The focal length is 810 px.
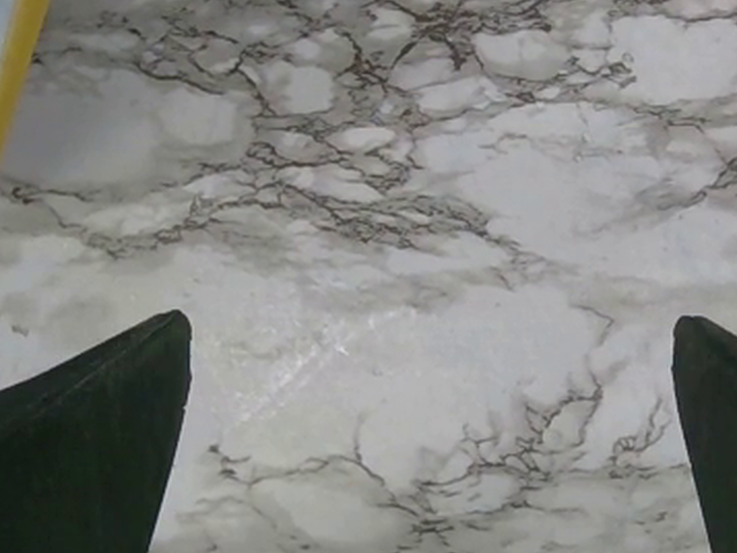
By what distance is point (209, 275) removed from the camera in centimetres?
32.4

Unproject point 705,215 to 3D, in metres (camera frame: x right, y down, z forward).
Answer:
(0.137, -0.025, 0.315)

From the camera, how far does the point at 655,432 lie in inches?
11.92

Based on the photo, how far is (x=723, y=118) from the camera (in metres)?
0.322

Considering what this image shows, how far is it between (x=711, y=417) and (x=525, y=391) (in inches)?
7.38

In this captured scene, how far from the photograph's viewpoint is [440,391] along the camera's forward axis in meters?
0.311

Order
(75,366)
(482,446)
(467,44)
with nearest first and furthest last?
(75,366) → (482,446) → (467,44)

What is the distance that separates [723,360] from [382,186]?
22.0 cm

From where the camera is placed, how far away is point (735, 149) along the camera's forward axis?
319 mm

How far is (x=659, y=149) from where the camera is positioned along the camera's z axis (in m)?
0.321

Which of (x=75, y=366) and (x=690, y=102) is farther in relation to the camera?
(x=690, y=102)

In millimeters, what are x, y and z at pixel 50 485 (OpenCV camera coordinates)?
(-39, 26, 106)

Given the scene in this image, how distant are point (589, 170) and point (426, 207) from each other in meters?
0.069

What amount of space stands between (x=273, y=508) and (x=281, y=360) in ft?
0.178

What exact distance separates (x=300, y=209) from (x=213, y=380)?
7.3 centimetres

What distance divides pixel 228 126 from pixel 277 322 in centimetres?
8.3

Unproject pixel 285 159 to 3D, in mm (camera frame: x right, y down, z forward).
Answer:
(-33, -47, 330)

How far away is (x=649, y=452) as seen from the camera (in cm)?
30.2

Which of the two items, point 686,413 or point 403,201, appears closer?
point 686,413

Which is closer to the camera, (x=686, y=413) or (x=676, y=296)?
(x=686, y=413)

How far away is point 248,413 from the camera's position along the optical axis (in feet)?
1.031

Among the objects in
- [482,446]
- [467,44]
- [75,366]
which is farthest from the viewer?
[467,44]

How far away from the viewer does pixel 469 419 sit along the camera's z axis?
0.308m
